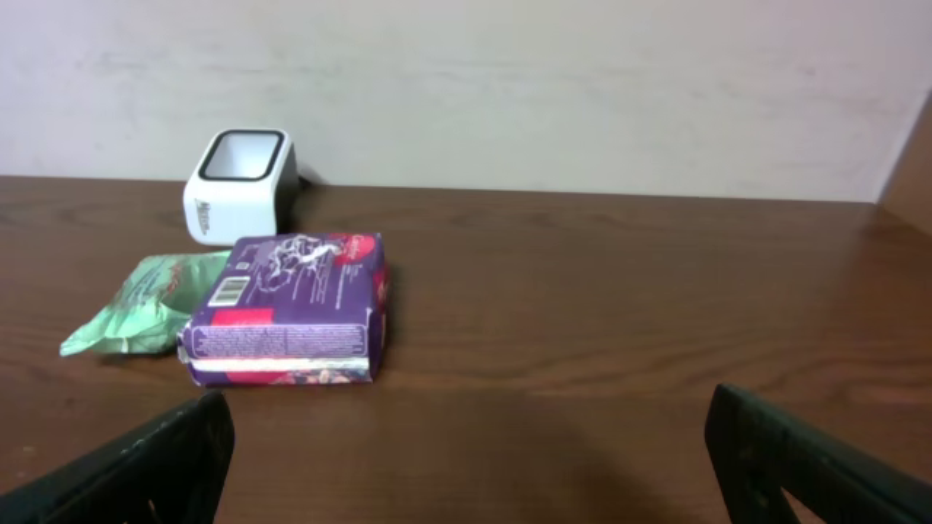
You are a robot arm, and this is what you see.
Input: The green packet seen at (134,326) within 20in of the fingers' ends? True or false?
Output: True.
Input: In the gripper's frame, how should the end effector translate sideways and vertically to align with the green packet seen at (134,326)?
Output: 8.7in left and 3.9in down.
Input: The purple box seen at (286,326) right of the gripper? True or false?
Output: False.
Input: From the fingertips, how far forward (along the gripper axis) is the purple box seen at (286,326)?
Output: 6.8in.
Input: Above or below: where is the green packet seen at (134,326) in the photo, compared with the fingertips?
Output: Above.
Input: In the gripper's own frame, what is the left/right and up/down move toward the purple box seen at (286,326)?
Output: 4.3in left and 3.4in down.
